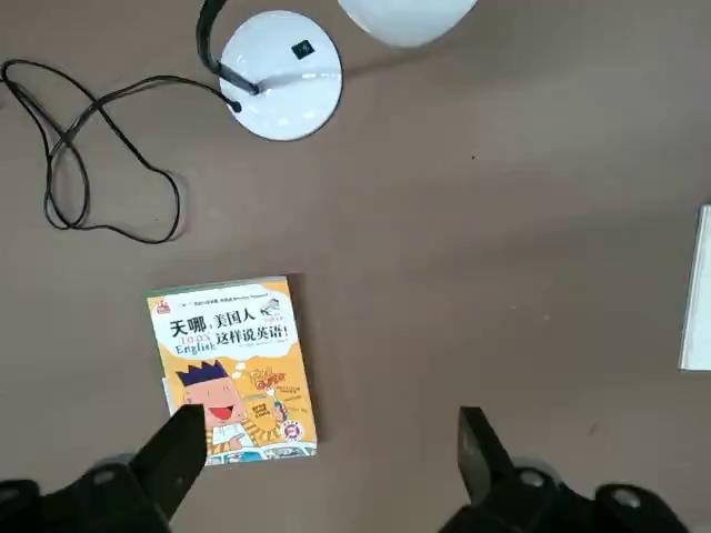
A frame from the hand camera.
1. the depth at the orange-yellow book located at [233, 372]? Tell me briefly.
The range from the camera to the orange-yellow book located at [233, 372] is 0.542 metres.
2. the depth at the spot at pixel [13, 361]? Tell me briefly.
The range from the camera to the spot at pixel [13, 361] is 0.573 metres.
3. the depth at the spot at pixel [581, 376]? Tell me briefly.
The range from the camera to the spot at pixel [581, 376] is 0.565 metres.
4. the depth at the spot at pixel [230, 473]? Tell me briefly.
The range from the camera to the spot at pixel [230, 473] is 0.598 metres.
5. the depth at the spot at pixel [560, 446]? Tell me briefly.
The range from the camera to the spot at pixel [560, 446] is 0.584 metres.
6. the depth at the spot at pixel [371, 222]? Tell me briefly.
The range from the camera to the spot at pixel [371, 222] is 0.534 metres.
